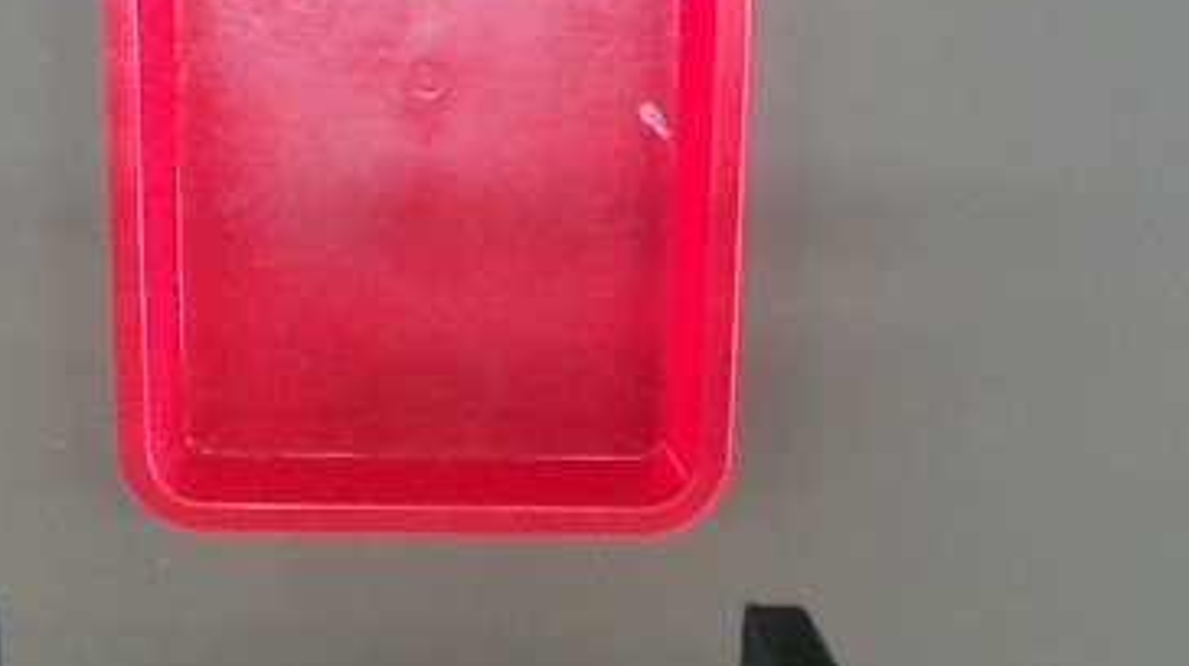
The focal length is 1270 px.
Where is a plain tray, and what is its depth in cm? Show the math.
Position in the image: (429, 138)
Opposite edges: (109, 137), (746, 137)
Apparent size = 746 − 109 = 637 px
Physical size ≈ 26.6 cm
Distance from the camera = focal length × physical size / apparent size = 1270 × 26.6 / 637 = 53.0 cm
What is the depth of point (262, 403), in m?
0.570
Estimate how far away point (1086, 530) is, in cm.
57.9
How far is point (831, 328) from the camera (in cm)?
56.6
